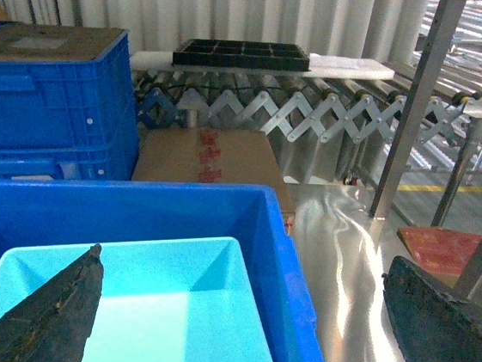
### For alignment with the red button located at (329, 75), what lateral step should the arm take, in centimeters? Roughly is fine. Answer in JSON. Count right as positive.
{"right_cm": null}

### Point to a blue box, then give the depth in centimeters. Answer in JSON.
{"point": [156, 315], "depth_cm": 50}

